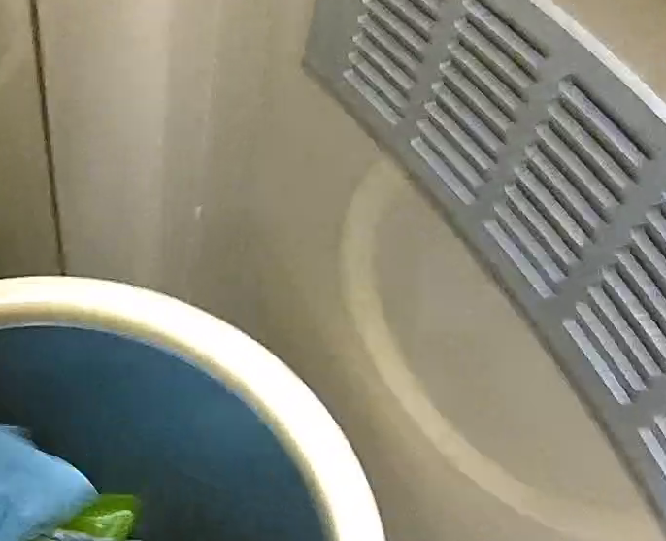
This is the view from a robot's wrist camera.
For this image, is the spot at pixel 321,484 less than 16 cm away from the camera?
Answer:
No.
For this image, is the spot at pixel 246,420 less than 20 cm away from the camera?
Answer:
No.
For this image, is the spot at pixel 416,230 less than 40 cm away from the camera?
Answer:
Yes.
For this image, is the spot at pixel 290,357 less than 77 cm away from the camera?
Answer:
Yes.
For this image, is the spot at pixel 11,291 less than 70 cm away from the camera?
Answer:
Yes.
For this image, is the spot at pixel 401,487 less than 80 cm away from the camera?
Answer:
Yes.
